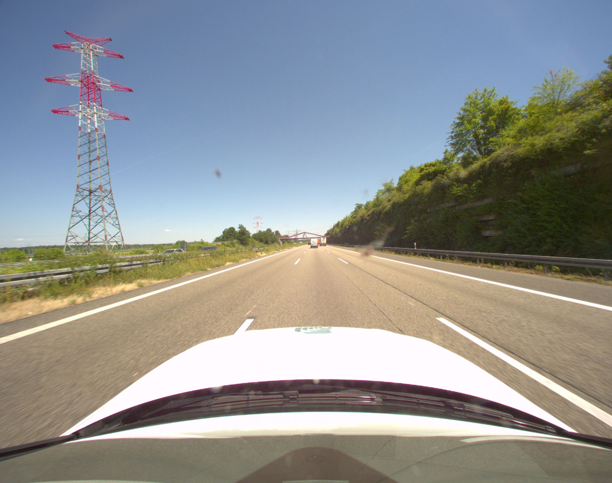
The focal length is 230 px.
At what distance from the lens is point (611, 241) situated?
9.71 metres

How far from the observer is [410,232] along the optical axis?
28027mm

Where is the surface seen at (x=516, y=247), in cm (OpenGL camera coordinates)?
(1277, -42, -1416)

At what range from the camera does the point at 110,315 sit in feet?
16.2

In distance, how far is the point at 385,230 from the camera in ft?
135

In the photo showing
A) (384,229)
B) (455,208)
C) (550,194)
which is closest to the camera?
(550,194)

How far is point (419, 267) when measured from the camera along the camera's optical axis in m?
12.8

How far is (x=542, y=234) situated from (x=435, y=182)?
12.9m

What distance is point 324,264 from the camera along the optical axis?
1577 centimetres

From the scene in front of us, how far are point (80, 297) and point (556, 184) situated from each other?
20.7 m

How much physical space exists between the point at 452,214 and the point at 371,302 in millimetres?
19225

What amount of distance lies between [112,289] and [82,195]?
78832 mm

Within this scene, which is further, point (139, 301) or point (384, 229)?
point (384, 229)

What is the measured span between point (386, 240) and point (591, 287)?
33059 mm

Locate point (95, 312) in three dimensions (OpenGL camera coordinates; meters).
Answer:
(-4.82, -1.61, -5.14)

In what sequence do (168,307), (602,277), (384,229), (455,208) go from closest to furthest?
(168,307)
(602,277)
(455,208)
(384,229)

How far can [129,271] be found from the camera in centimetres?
993

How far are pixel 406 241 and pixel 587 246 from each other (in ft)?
68.9

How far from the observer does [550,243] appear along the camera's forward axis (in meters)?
11.8

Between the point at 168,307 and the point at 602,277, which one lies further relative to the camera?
the point at 602,277

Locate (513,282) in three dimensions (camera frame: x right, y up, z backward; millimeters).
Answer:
(7056, -1448, -7961)

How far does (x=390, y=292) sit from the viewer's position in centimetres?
682
